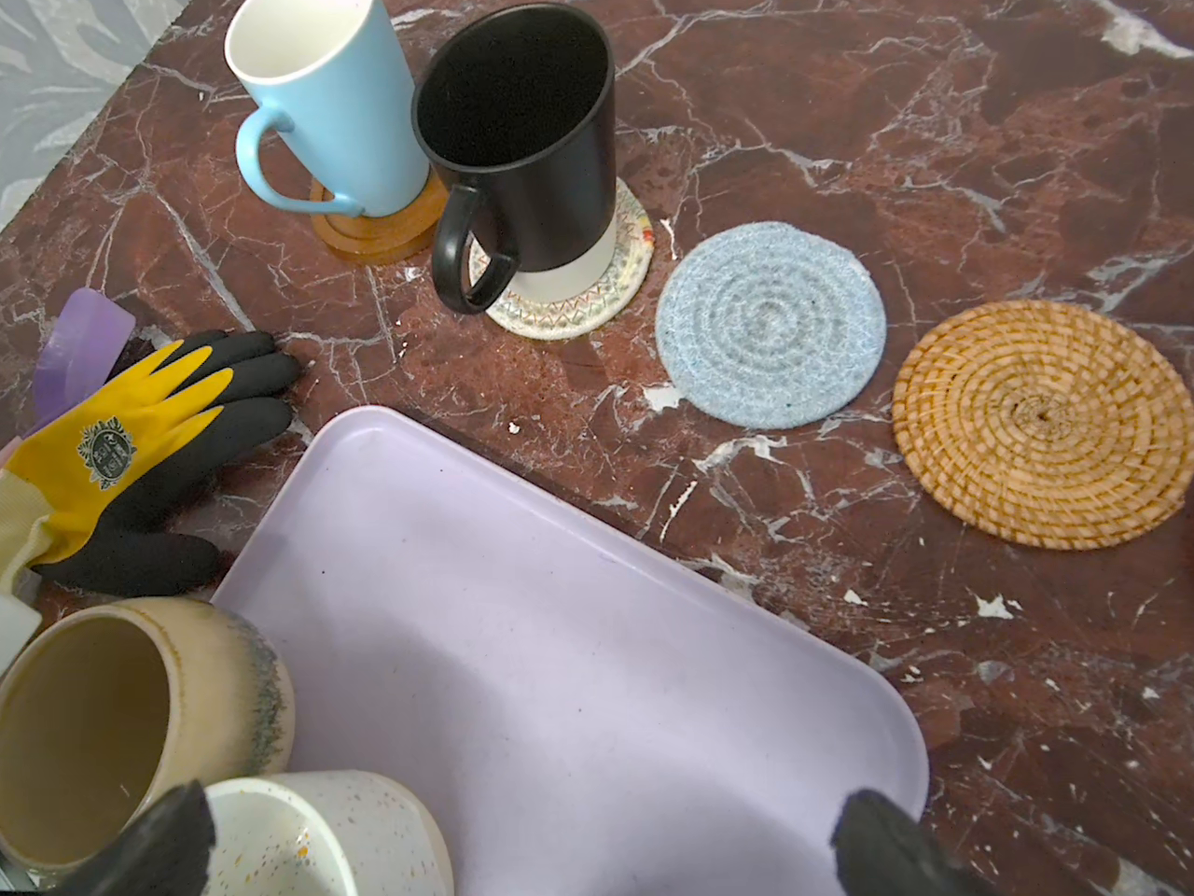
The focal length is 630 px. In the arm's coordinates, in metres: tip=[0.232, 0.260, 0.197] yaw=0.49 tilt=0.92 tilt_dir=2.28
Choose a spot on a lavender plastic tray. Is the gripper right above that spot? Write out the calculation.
Lavender plastic tray: pixel (633, 742)
Spot straight below the gripper: (630, 779)
Gap right in the picture: about 0.003 m
Gap up in the picture: about 0.013 m
Picture right, in the arm's axes = (cos(yaw), sin(yaw)) = (cos(0.49), sin(0.49)) = (0.882, 0.471)
Picture up, in the arm's axes = (-sin(yaw), cos(yaw)) = (-0.471, 0.882)
Move = gap right * picture right + gap up * picture up = 0.003 * (0.882, 0.471) + 0.013 * (-0.471, 0.882) = (-0.003, 0.013) m
New position = tip + move = (0.232, 0.260) + (-0.003, 0.013) = (0.229, 0.273) m
Length of the move = sqrt((-0.003)^2 + 0.013^2) = 0.013 m
Lined up (within 0.02 m)? 0.013 < 0.02, so yes
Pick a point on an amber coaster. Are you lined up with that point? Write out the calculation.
Amber coaster: pixel (372, 240)
Spot straight below the gripper: (630, 779)
Gap right in the picture: about -0.134 m
Gap up in the picture: about 0.281 m
Picture right, in the arm's axes = (cos(yaw), sin(yaw)) = (cos(0.49), sin(0.49)) = (0.882, 0.471)
Picture up, in the arm's axes = (-sin(yaw), cos(yaw)) = (-0.471, 0.882)
Move = gap right * picture right + gap up * picture up = -0.134 * (0.882, 0.471) + 0.281 * (-0.471, 0.882) = (-0.251, 0.185) m
New position = tip + move = (0.232, 0.260) + (-0.251, 0.185) = (-0.019, 0.445) m
Length of the move = sqrt((-0.251)^2 + 0.185^2) = 0.312 m
Lined up (within 0.02 m)? 0.312 >= 0.02, so no
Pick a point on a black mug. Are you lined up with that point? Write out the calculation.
Black mug: pixel (515, 123)
Spot straight below the gripper: (630, 779)
Gap right in the picture: about -0.029 m
Gap up in the picture: about 0.283 m
Picture right, in the arm's axes = (cos(yaw), sin(yaw)) = (cos(0.49), sin(0.49)) = (0.882, 0.471)
Picture up, in the arm's axes = (-sin(yaw), cos(yaw)) = (-0.471, 0.882)
Move = gap right * picture right + gap up * picture up = -0.029 * (0.882, 0.471) + 0.283 * (-0.471, 0.882) = (-0.159, 0.236) m
New position = tip + move = (0.232, 0.260) + (-0.159, 0.236) = (0.073, 0.496) m
Length of the move = sqrt((-0.159)^2 + 0.236^2) = 0.285 m
Lined up (within 0.02 m)? 0.285 >= 0.02, so no
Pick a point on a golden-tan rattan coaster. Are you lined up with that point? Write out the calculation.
Golden-tan rattan coaster: pixel (1044, 415)
Spot straight below the gripper: (630, 779)
Gap right in the picture: about 0.183 m
Gap up in the picture: about 0.130 m
Picture right, in the arm's axes = (cos(yaw), sin(yaw)) = (cos(0.49), sin(0.49)) = (0.882, 0.471)
Picture up, in the arm's axes = (-sin(yaw), cos(yaw)) = (-0.471, 0.882)
Move = gap right * picture right + gap up * picture up = 0.183 * (0.882, 0.471) + 0.130 * (-0.471, 0.882) = (0.100, 0.201) m
New position = tip + move = (0.232, 0.260) + (0.100, 0.201) = (0.332, 0.461) m
Length of the move = sqrt(0.100^2 + 0.201^2) = 0.225 m
Lined up (within 0.02 m)? 0.225 >= 0.02, so no
